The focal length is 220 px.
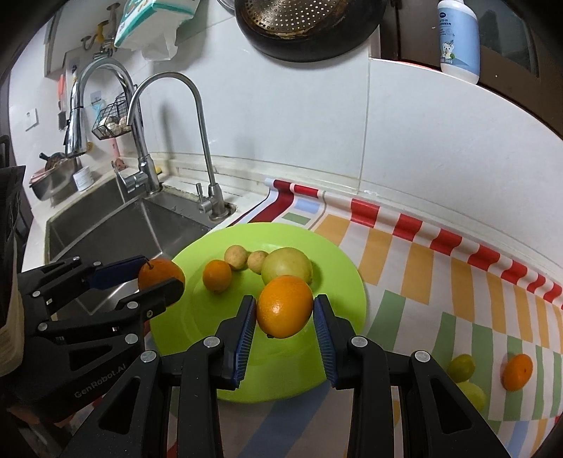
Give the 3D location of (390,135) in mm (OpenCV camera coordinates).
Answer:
(142, -144, 242)

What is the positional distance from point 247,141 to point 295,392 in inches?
15.53

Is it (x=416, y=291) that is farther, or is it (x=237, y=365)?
(x=416, y=291)

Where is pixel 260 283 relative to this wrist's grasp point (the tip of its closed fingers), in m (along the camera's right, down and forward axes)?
(-0.027, 0.008, 0.104)

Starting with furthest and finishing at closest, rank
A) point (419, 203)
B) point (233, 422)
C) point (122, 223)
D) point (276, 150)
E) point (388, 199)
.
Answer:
point (122, 223) > point (276, 150) > point (388, 199) > point (419, 203) > point (233, 422)

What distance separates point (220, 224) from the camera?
0.34m

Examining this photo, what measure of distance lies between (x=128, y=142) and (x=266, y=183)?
0.75m

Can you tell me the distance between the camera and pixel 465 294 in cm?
20.3

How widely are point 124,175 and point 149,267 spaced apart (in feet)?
2.59

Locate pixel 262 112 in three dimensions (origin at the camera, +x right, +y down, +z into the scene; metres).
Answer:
(-0.037, -0.220, 0.321)

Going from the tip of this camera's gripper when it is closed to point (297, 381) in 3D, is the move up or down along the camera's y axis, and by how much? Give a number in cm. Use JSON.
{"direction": "down", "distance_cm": 6.8}

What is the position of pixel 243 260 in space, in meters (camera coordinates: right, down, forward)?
(-0.046, 0.021, 0.240)

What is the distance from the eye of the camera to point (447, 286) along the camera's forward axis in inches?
8.51

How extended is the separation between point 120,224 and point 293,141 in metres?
0.48

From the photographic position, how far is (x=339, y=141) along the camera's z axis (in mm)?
288

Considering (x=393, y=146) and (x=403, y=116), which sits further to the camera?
(x=393, y=146)

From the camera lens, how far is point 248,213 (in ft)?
1.17

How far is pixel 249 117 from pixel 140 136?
296 millimetres

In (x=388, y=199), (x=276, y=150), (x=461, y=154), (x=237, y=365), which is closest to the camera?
(x=237, y=365)

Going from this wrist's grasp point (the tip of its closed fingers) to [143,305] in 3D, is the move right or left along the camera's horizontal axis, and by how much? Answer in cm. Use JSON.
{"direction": "left", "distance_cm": 8.9}

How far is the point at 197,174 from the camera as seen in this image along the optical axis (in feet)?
1.57

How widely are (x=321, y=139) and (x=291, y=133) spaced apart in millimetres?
51

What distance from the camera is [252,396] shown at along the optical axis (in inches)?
5.12

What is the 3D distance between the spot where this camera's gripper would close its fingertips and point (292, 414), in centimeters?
9.8

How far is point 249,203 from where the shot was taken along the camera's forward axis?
38.4cm

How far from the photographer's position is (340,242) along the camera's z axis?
0.29m

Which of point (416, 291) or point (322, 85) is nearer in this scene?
point (416, 291)
